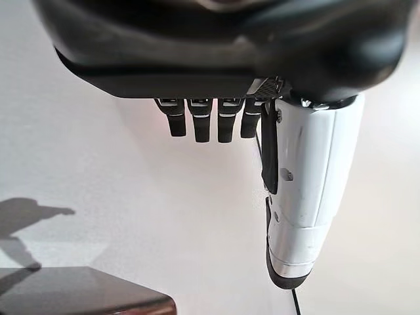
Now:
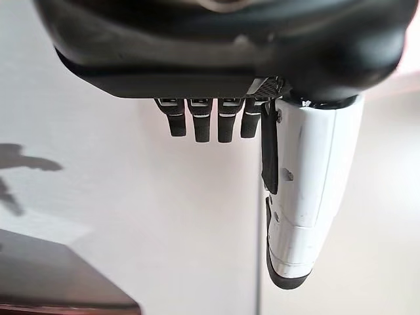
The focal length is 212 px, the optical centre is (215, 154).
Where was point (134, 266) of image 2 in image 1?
[161, 269]
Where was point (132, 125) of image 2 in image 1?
[118, 134]
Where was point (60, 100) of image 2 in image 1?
[37, 128]
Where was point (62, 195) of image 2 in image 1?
[67, 220]
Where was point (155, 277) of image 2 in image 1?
[184, 274]
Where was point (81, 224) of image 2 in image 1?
[95, 243]
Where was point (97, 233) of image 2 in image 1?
[114, 247]
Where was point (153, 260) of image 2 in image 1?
[177, 259]
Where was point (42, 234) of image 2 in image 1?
[60, 262]
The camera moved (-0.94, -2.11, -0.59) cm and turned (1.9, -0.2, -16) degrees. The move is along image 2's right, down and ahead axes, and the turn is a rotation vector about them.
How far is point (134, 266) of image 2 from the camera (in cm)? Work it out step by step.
Match in image 1: (161, 269)
Lens distortion: small
Corrected for the turn = (161, 269) rotated by (-1.9, 0.2, 16) degrees = (130, 258)
Disparity in y = 258 - 266 = -8 px, too small to triangulate
Estimated depth ≈ 48.1 cm
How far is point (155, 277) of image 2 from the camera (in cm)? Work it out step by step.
Match in image 1: (184, 274)
Lens distortion: small
Corrected for the turn = (184, 274) rotated by (-1.9, 0.2, 16) degrees = (151, 270)
Disparity in y = 270 - 277 = -7 px, too small to triangulate
Estimated depth ≈ 52.5 cm
